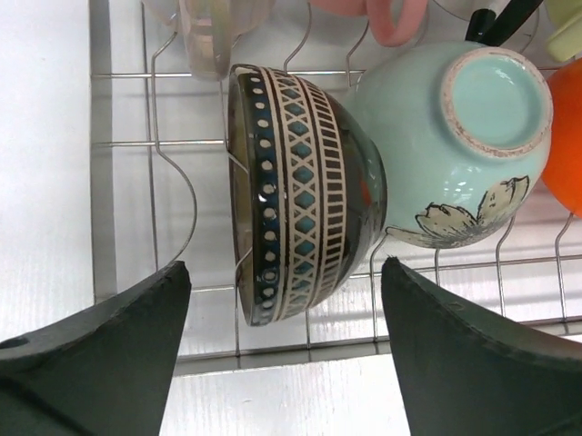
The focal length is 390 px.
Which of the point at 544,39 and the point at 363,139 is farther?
the point at 544,39

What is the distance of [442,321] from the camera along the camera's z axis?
91 mm

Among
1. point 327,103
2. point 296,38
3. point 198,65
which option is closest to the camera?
point 327,103

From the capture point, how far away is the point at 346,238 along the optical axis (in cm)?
14.1

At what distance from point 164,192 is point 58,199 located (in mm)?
68

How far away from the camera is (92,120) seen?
0.26 m

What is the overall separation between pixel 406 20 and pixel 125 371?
0.644 ft

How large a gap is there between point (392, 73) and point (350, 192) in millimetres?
91

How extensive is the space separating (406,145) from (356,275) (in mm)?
109

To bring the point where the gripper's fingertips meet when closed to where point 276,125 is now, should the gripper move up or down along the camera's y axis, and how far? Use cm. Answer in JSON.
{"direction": "up", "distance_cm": 4.7}

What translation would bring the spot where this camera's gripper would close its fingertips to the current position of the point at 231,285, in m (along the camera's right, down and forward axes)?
(-0.037, 0.027, 0.104)

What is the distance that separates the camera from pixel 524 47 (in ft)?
0.85

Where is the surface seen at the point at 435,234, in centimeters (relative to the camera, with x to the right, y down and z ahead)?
(7.7, 0.9, 20.8)

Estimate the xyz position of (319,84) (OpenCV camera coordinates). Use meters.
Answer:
(0.019, -0.092, 0.265)

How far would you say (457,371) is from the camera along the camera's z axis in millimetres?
83

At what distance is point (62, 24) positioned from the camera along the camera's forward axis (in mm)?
268

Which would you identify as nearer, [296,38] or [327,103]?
[327,103]

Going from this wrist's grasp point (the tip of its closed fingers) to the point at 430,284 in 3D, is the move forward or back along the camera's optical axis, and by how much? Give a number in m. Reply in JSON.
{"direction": "back", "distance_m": 0.036}

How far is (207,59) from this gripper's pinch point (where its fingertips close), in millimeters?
91

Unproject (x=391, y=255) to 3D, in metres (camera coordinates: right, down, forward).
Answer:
(0.069, 0.026, 0.271)

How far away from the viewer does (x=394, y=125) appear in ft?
0.62

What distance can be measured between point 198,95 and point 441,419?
0.24m

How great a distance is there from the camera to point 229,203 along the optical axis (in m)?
0.26

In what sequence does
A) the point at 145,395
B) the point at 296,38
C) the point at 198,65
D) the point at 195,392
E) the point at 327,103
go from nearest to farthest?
the point at 145,395 < the point at 327,103 < the point at 198,65 < the point at 195,392 < the point at 296,38

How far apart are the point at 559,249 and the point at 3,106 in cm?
40.4

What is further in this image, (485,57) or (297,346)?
(297,346)

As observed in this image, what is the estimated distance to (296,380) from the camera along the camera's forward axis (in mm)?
253
